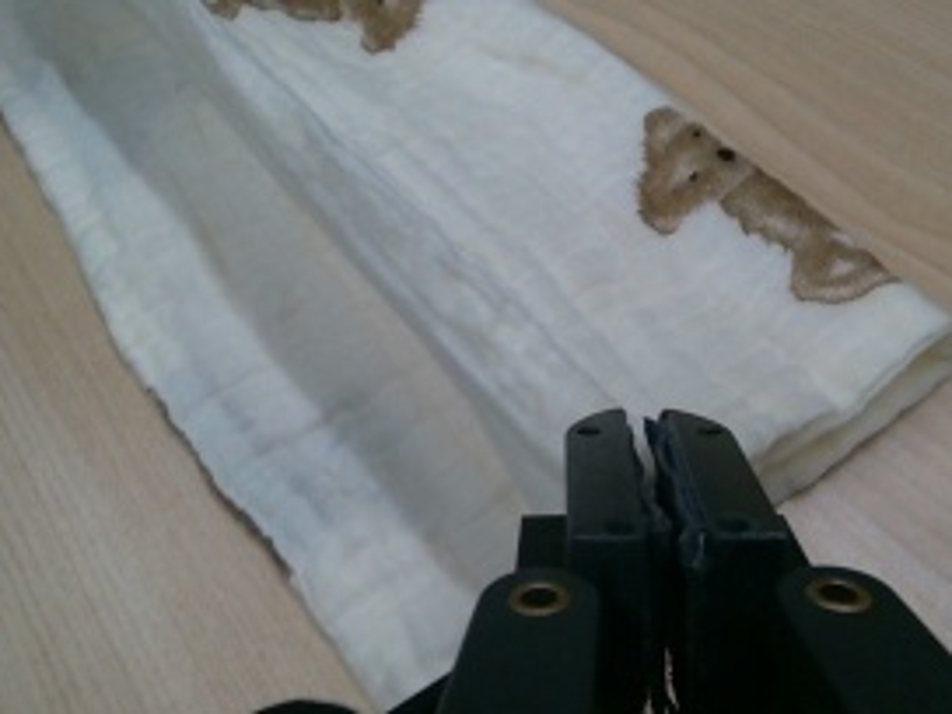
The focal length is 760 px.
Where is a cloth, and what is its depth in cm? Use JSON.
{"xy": [393, 288], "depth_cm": 18.4}
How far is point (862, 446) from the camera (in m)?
0.161
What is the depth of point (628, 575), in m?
0.075
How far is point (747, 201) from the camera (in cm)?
18.6
